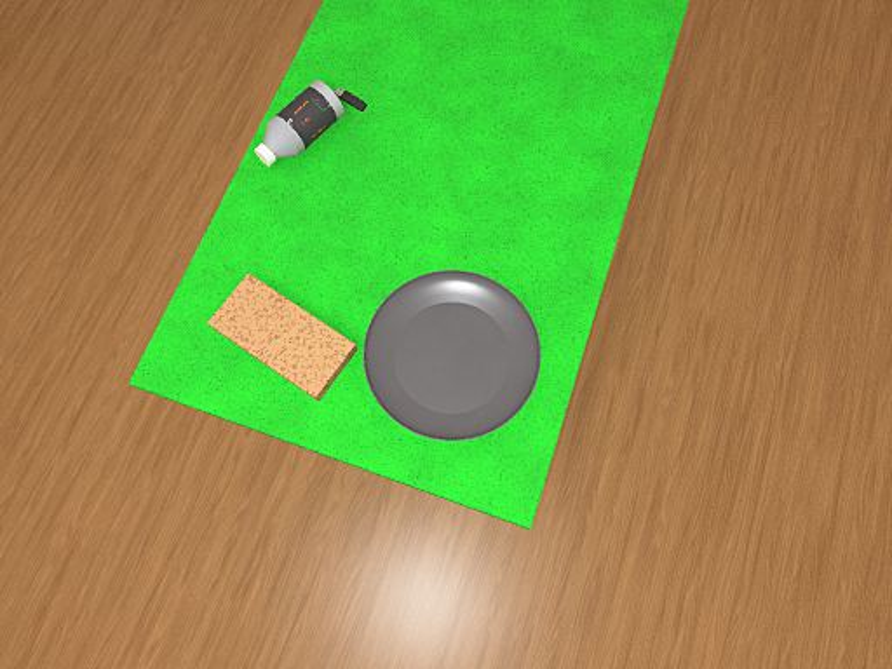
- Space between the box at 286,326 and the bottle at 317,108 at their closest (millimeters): 165
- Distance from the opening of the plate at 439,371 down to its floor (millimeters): 20
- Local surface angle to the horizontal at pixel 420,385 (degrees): 0
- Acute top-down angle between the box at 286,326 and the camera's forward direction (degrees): 54
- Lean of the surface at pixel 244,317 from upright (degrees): 90
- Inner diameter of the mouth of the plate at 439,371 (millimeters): 226
